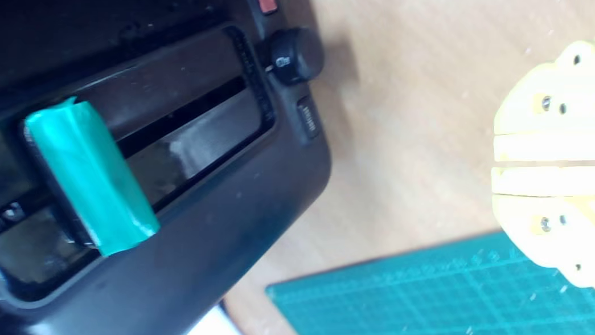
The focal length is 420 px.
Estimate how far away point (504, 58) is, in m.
0.265
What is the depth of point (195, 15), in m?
0.237
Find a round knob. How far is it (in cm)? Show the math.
Position in the image: (296, 44)
Edge pixels: (292, 29), (302, 81)
Size in pixels = √((302 − 292)² + (81 − 29)²) = 53 px
Real size ≈ 3.3 cm
Depth = focal length × real size / size in pixels = 420 × 3.3 / 53 = 26.2 cm
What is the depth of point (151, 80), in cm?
21.3
